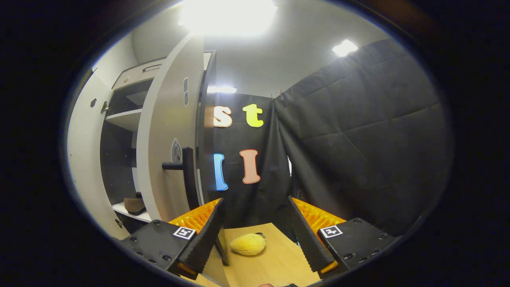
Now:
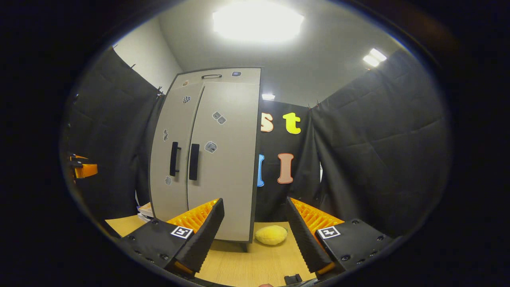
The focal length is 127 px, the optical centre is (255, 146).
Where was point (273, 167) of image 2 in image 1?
[235, 167]
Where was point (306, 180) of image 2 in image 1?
[275, 177]
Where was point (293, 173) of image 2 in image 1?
[260, 171]
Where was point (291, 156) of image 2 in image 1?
[254, 152]
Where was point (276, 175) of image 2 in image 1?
[241, 175]
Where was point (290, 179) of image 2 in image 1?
[256, 178]
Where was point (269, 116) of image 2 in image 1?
[227, 109]
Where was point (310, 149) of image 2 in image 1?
[276, 142]
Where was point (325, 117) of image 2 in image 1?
[290, 107]
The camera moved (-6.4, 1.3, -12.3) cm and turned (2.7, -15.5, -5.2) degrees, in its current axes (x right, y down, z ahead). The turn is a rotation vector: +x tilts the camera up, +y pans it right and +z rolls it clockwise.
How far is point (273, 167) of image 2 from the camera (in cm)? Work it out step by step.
Match in image 1: (235, 167)
Lens distortion: small
Without the rotation = (235, 167) rotated by (-2.7, 15.5, 5.2) degrees = (267, 173)
Shift in x = 267 - 273 = -6 px, too small to triangulate
Estimated depth: about 105.3 cm
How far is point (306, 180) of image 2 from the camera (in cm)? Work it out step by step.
Match in image 1: (275, 177)
Lens distortion: too large to triangulate
Estimated depth: about 105.4 cm
